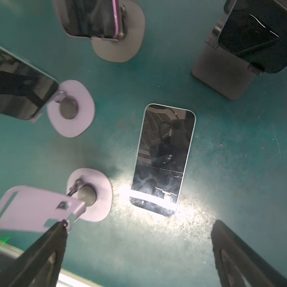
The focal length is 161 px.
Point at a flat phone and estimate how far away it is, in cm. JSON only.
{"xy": [163, 159], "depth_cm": 23.3}
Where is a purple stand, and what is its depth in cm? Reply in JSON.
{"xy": [33, 207], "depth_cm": 17.8}
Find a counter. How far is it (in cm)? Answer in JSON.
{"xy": [194, 223], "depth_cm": 23.5}
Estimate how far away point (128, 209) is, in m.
0.26
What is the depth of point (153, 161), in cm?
23.6
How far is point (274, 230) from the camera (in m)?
0.21
